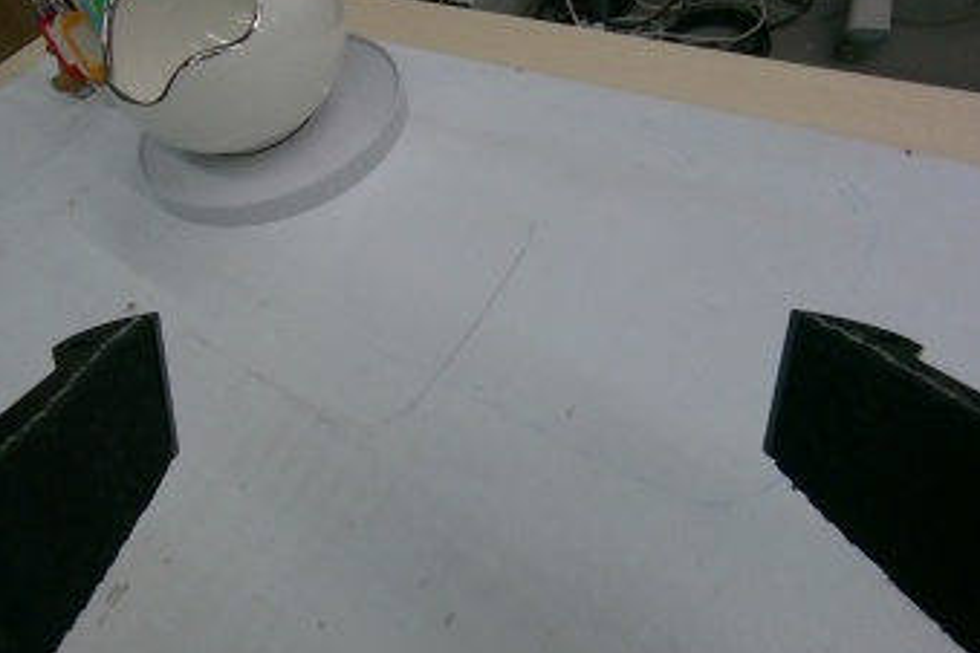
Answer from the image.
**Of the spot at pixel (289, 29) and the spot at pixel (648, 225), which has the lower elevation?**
The one that's lower is the spot at pixel (648, 225).

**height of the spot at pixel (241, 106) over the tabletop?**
The spot at pixel (241, 106) is 60mm above the tabletop.

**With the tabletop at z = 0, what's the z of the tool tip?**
The fingertips are 133mm off the tabletop.

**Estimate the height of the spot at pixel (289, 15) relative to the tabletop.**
The spot at pixel (289, 15) is 86mm above the tabletop.

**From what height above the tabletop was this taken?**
The lens's height over the tabletop is 227mm.

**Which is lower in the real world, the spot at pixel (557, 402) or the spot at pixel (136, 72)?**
The one that's lower is the spot at pixel (557, 402).

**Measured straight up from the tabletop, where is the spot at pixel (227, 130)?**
Measured up from the tabletop, the spot at pixel (227, 130) is at 47mm.

